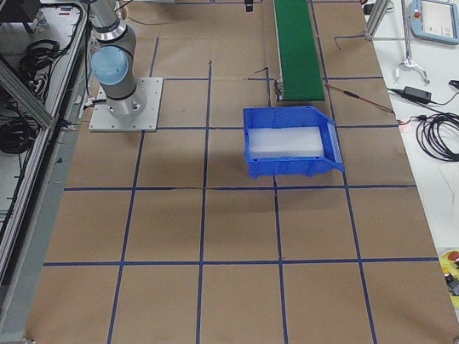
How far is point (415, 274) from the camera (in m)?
0.922
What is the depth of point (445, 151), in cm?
118.9
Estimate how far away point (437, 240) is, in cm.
104.0
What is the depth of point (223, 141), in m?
1.153
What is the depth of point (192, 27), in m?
1.453
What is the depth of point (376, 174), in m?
1.081
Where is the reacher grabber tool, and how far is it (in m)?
(408, 62), 1.427 m
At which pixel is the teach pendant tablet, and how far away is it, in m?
(436, 20), 1.533 m
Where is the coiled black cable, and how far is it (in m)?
(448, 137), 1.238 m
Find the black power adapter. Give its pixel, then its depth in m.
(422, 95), 1.322 m
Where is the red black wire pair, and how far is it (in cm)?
(349, 94), 125.6 cm
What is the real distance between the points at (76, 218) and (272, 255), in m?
0.639
